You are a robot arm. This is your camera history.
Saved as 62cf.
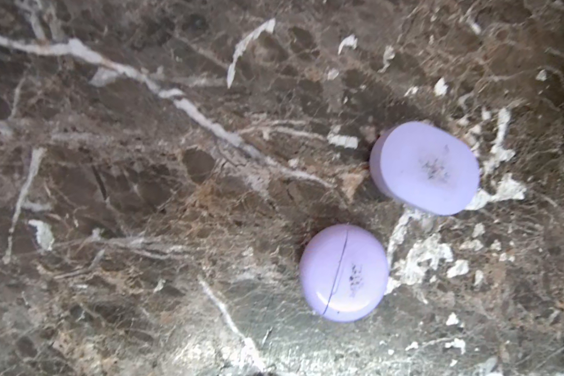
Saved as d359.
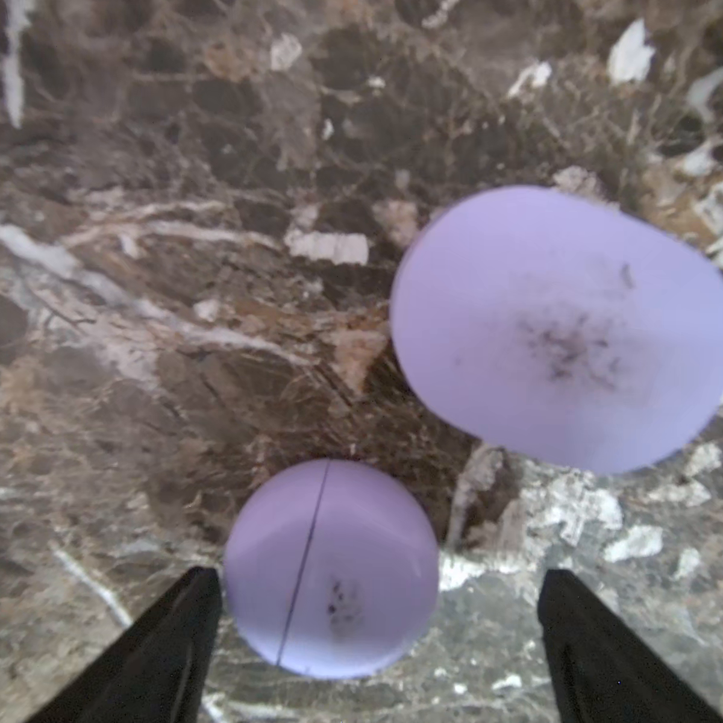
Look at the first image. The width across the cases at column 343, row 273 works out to 1.9 inches.
